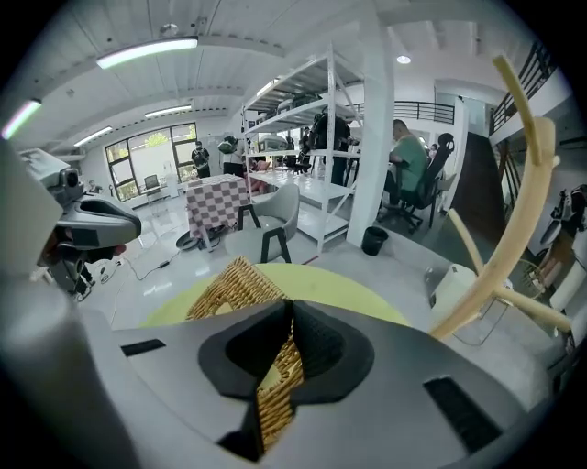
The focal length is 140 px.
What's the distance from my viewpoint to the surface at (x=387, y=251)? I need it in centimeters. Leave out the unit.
144.1

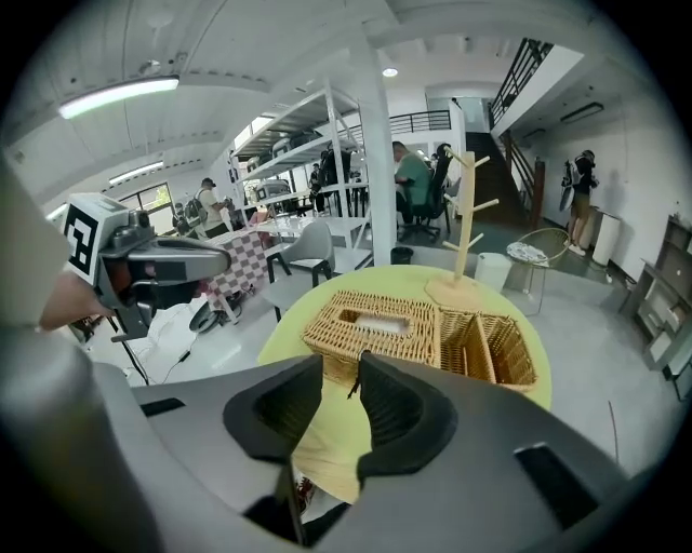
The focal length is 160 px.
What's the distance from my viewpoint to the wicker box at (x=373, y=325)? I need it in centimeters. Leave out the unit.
22.9

